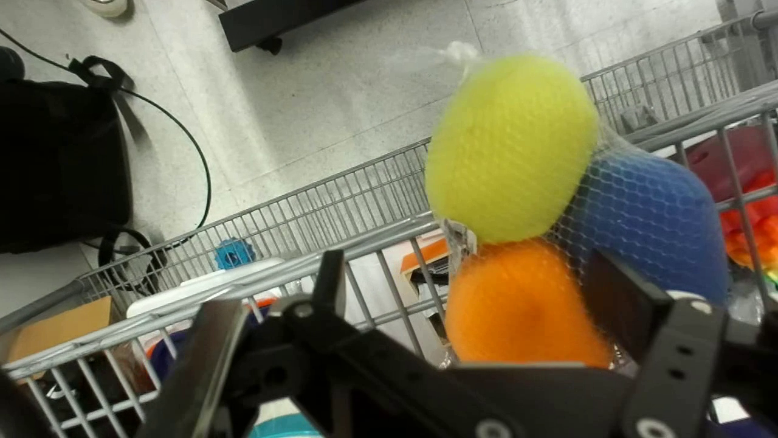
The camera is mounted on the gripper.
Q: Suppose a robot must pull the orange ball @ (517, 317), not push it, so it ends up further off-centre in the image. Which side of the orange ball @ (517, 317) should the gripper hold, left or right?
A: right
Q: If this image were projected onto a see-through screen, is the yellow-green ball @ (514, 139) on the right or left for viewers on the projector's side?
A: right
